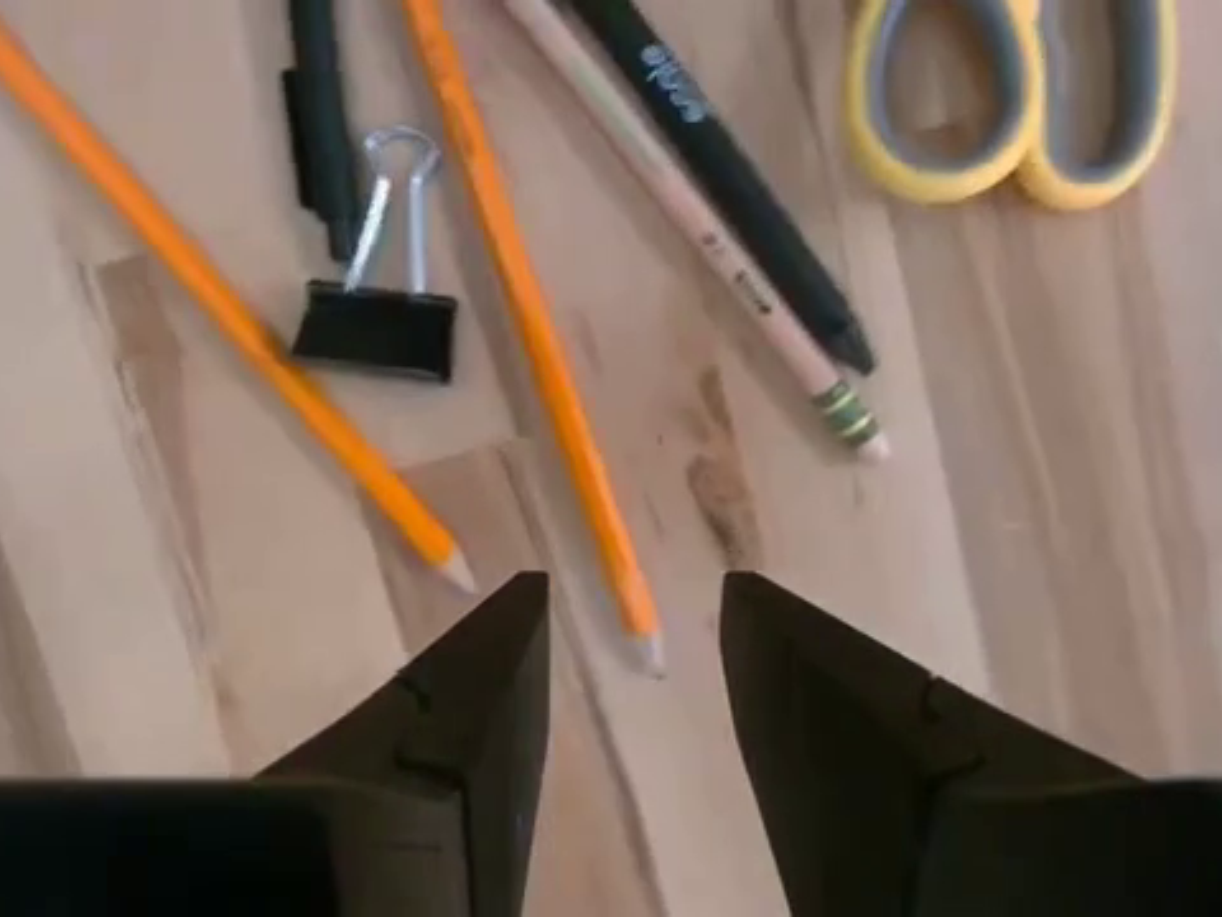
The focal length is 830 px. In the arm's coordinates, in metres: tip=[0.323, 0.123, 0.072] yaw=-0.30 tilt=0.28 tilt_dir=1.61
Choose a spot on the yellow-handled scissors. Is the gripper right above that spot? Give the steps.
Yellow-handled scissors: at (1011, 103)
Spot straight below the gripper: (649, 511)
Offset right in the picture ≈ 0.069 m
Offset up in the picture ≈ 0.083 m
Picture right, in the arm's axes = (cos(yaw), sin(yaw)) = (cos(-0.30), sin(-0.30)) = (0.955, -0.296)
Picture up, in the arm's axes = (-sin(yaw), cos(yaw)) = (0.296, 0.955)
Move = offset right · picture right + offset up · picture up = 0.069 · (0.955, -0.296) + 0.083 · (0.296, 0.955) = (0.090, 0.059) m
New position = tip + move = (0.323, 0.123) + (0.090, 0.059) = (0.413, 0.182) m
Length of the move = √(0.090² + 0.059²) = 0.108 m
Lined up (within 0.02 m)? 0.108 ≥ 0.02, so no
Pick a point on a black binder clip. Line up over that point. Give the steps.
Black binder clip: at (378, 322)
Spot straight below the gripper: (649, 511)
Offset right in the picture ≈ -0.059 m
Offset up in the picture ≈ 0.041 m
Picture right, in the arm's axes = (cos(yaw), sin(yaw)) = (cos(-0.30), sin(-0.30)) = (0.955, -0.296)
Picture up, in the arm's axes = (-sin(yaw), cos(yaw)) = (0.296, 0.955)
Move = offset right · picture right + offset up · picture up = -0.059 · (0.955, -0.296) + 0.041 · (0.296, 0.955) = (-0.044, 0.057) m
New position = tip + move = (0.323, 0.123) + (-0.044, 0.057) = (0.279, 0.180) m
Length of the move = √((-0.044)² + 0.057²) = 0.072 m
Lined up before moving (within 0.02 m)? 0.072 ≥ 0.02, so no
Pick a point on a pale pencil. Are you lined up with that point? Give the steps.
Pale pencil: at (701, 235)
Spot straight below the gripper: (649, 511)
Offset right in the picture ≈ 0.010 m
Offset up in the picture ≈ 0.060 m
Picture right, in the arm's axes = (cos(yaw), sin(yaw)) = (cos(-0.30), sin(-0.30)) = (0.955, -0.296)
Picture up, in the arm's axes = (-sin(yaw), cos(yaw)) = (0.296, 0.955)
Move = offset right · picture right + offset up · picture up = 0.010 · (0.955, -0.296) + 0.060 · (0.296, 0.955) = (0.027, 0.054) m
New position = tip + move = (0.323, 0.123) + (0.027, 0.054) = (0.350, 0.177) m
Length of the move = √(0.027² + 0.054²) = 0.060 m
Lined up (within 0.02 m)? 0.060 ≥ 0.02, so no
